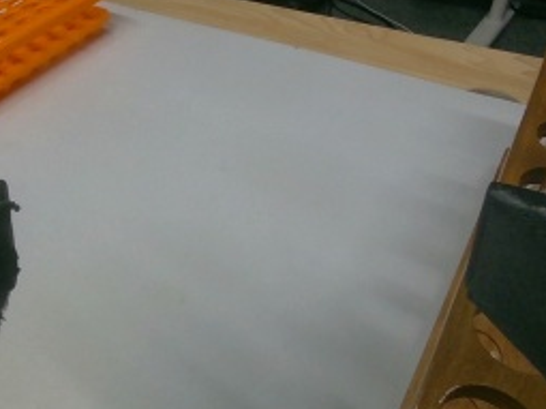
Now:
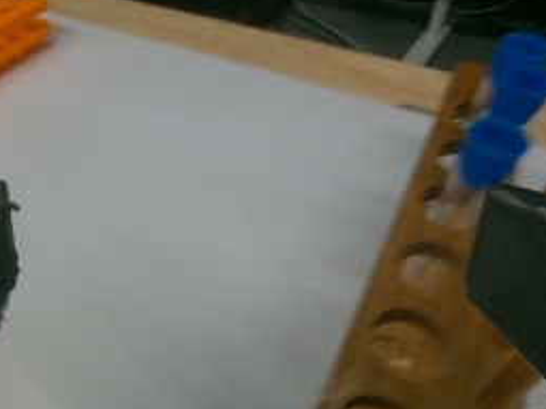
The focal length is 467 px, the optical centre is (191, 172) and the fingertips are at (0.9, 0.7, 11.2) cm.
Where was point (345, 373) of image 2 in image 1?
[449, 362]
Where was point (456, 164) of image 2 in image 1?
out of view
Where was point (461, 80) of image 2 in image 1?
out of view
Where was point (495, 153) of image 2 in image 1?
out of view
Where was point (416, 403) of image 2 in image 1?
[531, 394]
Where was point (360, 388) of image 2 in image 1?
[467, 377]
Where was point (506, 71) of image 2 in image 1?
out of view
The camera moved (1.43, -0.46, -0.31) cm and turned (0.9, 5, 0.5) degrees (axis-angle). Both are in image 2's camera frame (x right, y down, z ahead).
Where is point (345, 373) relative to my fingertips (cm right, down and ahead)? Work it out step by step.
In image 1: (449, 362)
Lens distortion: small
Corrected for the turn = (449, 362) rotated by (-0.9, -5, -0.5) degrees = (401, 360)
Shift in x = 401 − 345 = 56 px
Pixels from centre = 401 − 191 = 210 px
Depth = (focal length × move right − pixels from centre × move ahead) ÷ shift = (467 × 1.43 − 210 × (-0.31)) ÷ 56 = (667.81 − (-65.1)) ÷ 56 = 732.91 ÷ 56 = 13.1 cm
Right of the camera = (x − centre x) × depth ÷ focal length = (345 − 191) × 13.1 ÷ 467 = 4.3 cm
Down from the camera = (y − centre y) × depth ÷ focal length = (373 − 172) × 13.1 ÷ 467 = 5.6 cm
Offset = (right, down, depth) − fingertips = (4.3, 5.6, 13.1) − (0.9, 0.7, 11.2) = (3.4, 4.9, 1.9) cm
Between the fingers? no
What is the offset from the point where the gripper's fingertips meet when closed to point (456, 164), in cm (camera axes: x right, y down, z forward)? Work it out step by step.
In image 1: out of view, so can't triangulate
Estimated depth ≈ 15.3 cm
Right of the camera = (x − centre x) × depth ÷ focal length = (456 − 191) × 15.3 ÷ 467 = 8.7 cm
Down from the camera = (y − centre y) × depth ÷ focal length = (164 − 172) × 15.3 ÷ 467 = -0.3 cm
Offset = (right, down, depth) − fingertips = (8.7, -0.3, 15.3) − (0.9, 0.7, 11.2) = (7.8, -1.0, 4.1) cm
Between the fingers? no
